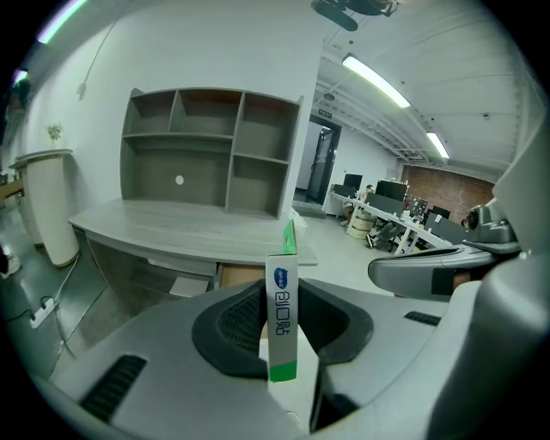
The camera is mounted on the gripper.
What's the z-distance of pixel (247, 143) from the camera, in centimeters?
about 59.7 cm
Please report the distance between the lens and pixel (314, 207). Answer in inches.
about 146.0 in
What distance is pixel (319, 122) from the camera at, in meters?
about 2.920 m
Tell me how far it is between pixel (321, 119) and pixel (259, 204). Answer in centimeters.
about 359.7 cm
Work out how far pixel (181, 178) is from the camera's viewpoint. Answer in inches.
about 23.5 in
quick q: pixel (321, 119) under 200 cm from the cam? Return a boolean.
false
